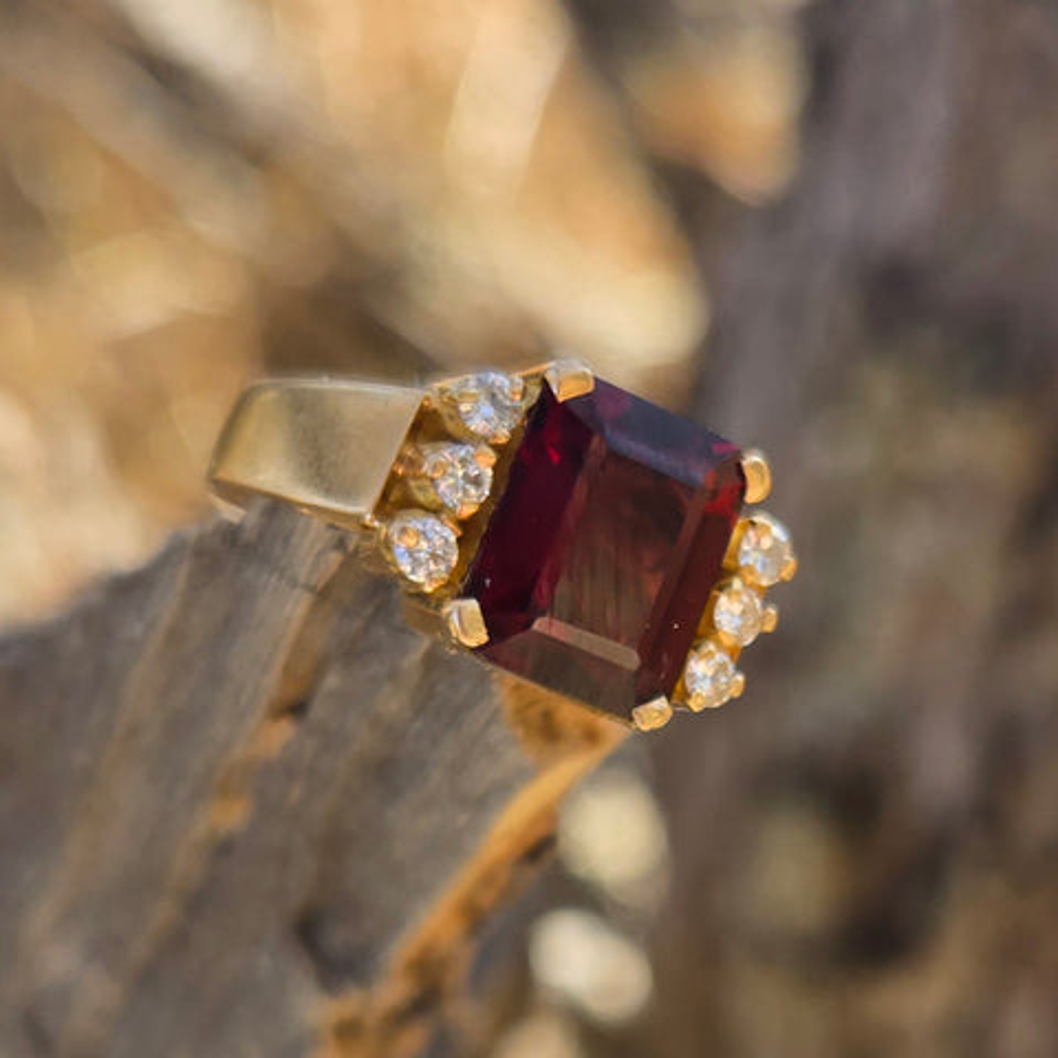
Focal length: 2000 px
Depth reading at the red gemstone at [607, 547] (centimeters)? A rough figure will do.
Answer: 7 centimeters
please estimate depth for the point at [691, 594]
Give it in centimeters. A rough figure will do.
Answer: 7 centimeters
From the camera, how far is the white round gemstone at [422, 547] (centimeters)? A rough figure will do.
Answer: 6 centimeters
